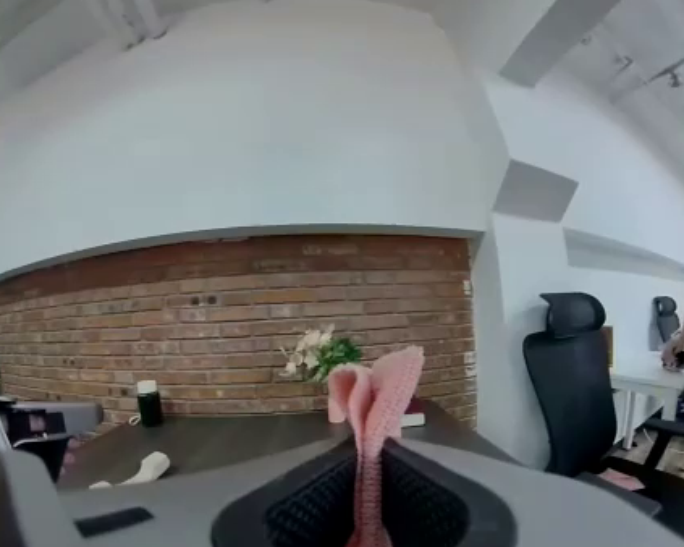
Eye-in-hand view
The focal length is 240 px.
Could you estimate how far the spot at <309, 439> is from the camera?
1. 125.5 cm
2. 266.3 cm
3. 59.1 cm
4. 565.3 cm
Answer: 3
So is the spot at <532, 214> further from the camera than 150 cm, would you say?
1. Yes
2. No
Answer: 2
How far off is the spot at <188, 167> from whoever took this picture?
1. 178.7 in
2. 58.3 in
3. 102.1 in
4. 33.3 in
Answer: 4
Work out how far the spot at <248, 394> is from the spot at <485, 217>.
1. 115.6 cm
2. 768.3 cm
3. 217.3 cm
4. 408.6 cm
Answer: 1
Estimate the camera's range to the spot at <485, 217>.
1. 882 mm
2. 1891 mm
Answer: 1
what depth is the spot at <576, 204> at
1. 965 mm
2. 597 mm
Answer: 1
